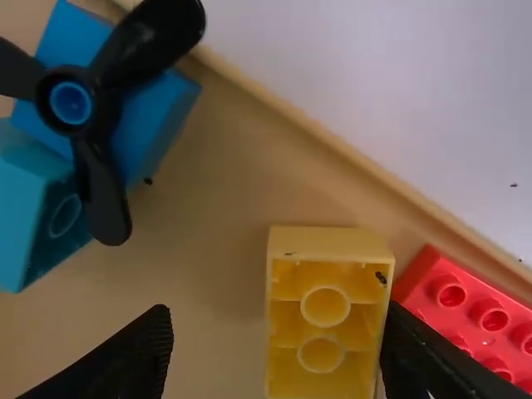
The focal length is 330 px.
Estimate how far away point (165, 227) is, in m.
0.107
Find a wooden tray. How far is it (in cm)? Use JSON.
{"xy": [221, 199], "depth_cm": 10.4}
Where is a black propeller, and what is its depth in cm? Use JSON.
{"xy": [108, 150], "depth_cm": 7.9}
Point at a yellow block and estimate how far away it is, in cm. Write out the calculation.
Position in the image: (323, 312)
Edges: (267, 312), (385, 315)
Size in pixels = √((385 − 267)² + (315 − 312)²) = 118 px
Actual size ≈ 3.1 cm
Distance from the camera = focal length × actual size / size in pixels = 330 × 3.1 / 118 = 8.7 cm
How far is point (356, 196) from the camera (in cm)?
10.1
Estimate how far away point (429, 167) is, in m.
0.100
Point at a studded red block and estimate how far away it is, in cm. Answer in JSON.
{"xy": [479, 312], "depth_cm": 10.0}
